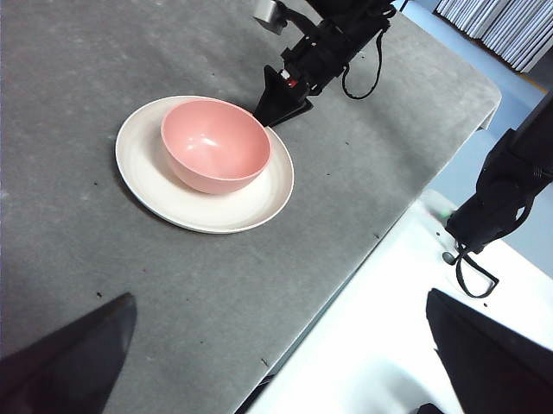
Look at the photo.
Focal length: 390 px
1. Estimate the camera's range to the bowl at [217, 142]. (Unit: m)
0.484 m
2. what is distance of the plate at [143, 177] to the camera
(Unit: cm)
42.2 cm
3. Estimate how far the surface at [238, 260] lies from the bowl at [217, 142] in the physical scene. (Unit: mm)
156 mm
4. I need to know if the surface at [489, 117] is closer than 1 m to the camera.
yes
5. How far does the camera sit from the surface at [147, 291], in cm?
36.3 cm
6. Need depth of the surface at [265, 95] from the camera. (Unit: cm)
51.8 cm
